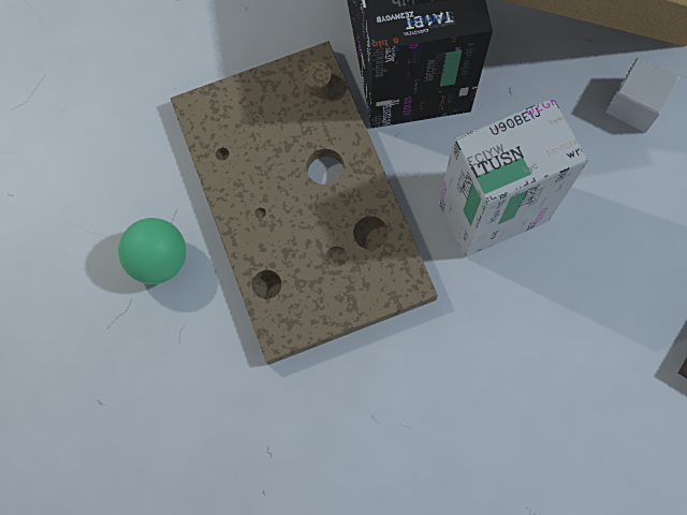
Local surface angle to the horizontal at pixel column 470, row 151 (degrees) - 0°
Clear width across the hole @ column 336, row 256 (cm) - 1.3 centimetres
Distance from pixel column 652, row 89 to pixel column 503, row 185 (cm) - 15.5 centimetres
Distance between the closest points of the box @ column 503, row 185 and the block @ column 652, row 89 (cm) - 6.7 centimetres
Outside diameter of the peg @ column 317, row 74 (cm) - 1.8 centimetres
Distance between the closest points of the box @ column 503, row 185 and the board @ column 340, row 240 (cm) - 2.5 centimetres
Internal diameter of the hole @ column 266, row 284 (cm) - 1.8 centimetres
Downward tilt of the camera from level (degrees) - 74°
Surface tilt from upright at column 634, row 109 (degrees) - 1°
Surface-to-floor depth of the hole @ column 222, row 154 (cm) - 0.6 centimetres
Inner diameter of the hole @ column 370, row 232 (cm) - 2.1 centimetres
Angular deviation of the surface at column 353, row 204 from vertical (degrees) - 90°
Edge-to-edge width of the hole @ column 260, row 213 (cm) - 0.7 centimetres
